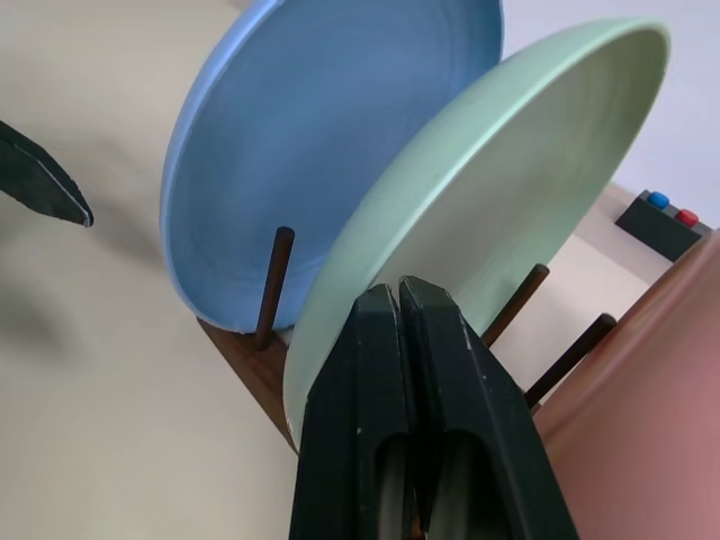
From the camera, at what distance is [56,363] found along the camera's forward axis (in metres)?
0.221

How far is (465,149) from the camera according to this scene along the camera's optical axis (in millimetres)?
88

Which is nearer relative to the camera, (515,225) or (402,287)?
(402,287)

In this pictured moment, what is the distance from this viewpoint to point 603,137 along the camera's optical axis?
0.191 m

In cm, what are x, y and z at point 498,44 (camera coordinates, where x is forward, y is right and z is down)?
(21.3, 7.0, -11.0)

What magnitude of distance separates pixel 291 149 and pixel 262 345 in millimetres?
102

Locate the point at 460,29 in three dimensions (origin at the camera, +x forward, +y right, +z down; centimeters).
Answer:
(20.4, 5.0, -11.2)

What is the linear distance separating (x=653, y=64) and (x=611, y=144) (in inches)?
1.99

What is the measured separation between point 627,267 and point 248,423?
42.9 cm

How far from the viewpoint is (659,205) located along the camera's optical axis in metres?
0.511

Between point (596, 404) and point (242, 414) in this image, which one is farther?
point (242, 414)

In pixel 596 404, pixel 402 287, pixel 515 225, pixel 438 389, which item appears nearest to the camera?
pixel 438 389

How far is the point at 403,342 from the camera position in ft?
0.256

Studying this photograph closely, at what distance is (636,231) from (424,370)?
0.574 metres

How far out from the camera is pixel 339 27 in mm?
169

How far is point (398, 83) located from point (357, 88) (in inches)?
0.93

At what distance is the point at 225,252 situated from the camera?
197 millimetres

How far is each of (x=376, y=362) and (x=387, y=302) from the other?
0.018 meters

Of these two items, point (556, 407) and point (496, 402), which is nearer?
point (496, 402)

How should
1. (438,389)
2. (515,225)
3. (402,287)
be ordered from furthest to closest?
(515,225) → (402,287) → (438,389)

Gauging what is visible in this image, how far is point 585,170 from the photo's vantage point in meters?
0.203

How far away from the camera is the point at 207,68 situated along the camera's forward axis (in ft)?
0.408

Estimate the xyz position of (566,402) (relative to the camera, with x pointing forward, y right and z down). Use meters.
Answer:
(0.161, 0.078, 0.048)
